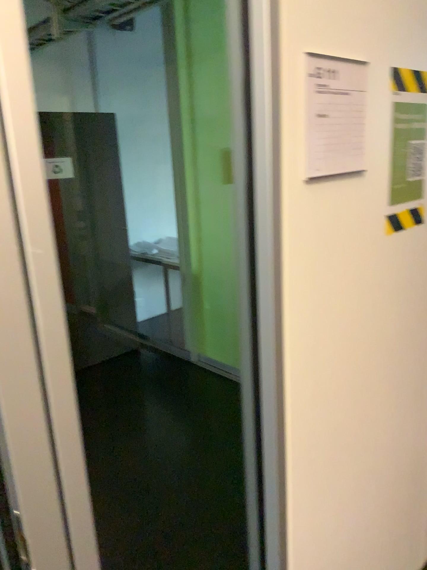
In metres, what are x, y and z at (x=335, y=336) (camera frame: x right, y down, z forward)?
(0.27, 0.13, 1.04)

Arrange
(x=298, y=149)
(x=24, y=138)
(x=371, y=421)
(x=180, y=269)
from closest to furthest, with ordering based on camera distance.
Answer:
(x=24, y=138) < (x=298, y=149) < (x=371, y=421) < (x=180, y=269)

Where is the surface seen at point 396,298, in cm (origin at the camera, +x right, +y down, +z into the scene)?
(47, 5, 123)

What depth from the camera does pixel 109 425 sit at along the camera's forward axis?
113 inches

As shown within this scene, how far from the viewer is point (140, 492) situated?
7.48ft

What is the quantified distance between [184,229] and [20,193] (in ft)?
9.63

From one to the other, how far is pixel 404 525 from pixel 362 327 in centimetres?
82

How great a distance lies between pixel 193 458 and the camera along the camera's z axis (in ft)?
8.27

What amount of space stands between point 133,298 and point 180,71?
2125 millimetres

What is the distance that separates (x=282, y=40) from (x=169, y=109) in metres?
2.71

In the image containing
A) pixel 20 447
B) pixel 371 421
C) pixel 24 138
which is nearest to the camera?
pixel 24 138

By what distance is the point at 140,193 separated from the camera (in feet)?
14.7

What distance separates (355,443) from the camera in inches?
46.9

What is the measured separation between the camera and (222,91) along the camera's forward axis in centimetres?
295

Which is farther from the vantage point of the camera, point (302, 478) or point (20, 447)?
point (302, 478)

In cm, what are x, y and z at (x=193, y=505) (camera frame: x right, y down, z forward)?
(-9, 104, 218)

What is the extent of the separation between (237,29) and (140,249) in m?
3.71

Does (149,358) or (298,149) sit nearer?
(298,149)

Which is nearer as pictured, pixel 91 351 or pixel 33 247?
pixel 33 247

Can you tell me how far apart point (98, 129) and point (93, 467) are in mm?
2324

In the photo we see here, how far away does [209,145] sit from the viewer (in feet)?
10.4

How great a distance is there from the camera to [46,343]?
575 millimetres

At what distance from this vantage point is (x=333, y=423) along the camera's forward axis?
1.10m
